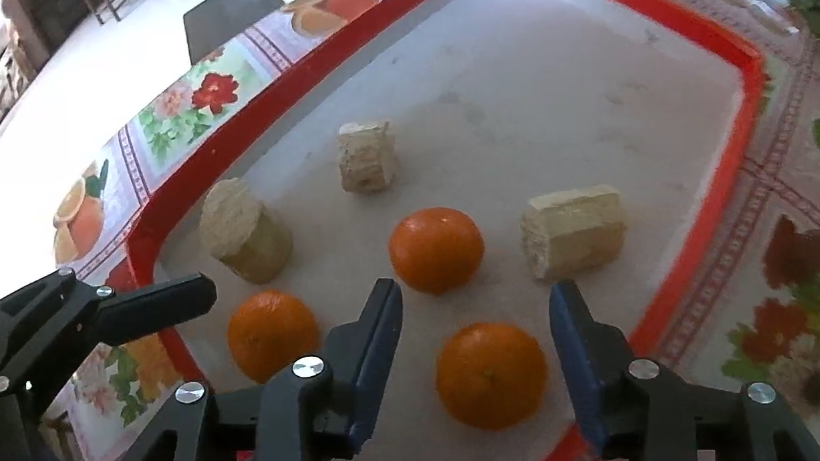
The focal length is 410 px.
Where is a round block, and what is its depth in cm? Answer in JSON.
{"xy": [244, 231], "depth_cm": 14.5}
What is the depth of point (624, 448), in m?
0.064
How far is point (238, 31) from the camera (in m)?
0.768
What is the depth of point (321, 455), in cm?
6.1
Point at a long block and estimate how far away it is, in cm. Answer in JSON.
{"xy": [575, 231], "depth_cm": 13.9}
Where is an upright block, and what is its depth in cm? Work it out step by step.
Location: (367, 156)
Opposite edges: (365, 124), (368, 193)
Size in pixels = √((368 - 365)² + (193 - 124)²) = 69 px
True size ≈ 3.0 cm
Distance = focal length · true size / size in pixels = 410 · 3.0 / 69 = 17.8 cm
